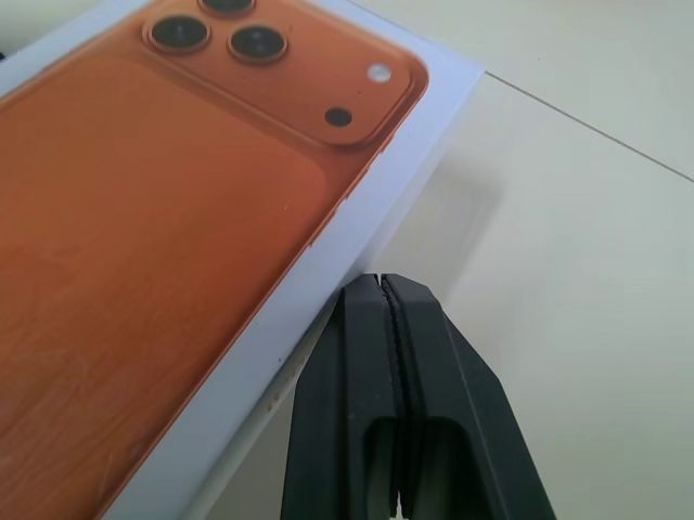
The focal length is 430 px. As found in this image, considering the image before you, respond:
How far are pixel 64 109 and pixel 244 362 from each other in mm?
72

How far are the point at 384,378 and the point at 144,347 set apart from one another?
0.140ft

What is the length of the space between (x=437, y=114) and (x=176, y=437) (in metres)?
0.090

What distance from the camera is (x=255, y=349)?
7.6 centimetres

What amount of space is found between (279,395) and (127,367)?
0.029 metres

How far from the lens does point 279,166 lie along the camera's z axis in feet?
0.310

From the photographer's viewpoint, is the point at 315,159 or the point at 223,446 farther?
the point at 315,159

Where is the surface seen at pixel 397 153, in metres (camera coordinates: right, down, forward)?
(0.013, -0.025, 0.099)

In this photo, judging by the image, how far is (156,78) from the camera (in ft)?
0.339

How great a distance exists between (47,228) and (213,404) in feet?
0.160

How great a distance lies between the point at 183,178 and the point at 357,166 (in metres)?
0.038

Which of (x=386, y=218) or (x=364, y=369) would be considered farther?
(x=386, y=218)

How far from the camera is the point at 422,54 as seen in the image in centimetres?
11.5

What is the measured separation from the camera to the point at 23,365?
0.072 metres

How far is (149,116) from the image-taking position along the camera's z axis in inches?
3.85

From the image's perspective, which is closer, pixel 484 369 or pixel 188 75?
pixel 484 369

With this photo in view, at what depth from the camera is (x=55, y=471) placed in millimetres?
65

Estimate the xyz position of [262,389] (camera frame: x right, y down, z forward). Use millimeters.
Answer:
(-13, 22, 73)

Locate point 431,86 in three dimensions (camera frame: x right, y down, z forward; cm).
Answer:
(2.3, -4.5, 11.0)

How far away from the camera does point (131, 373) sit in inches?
2.85

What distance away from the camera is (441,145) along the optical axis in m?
0.108
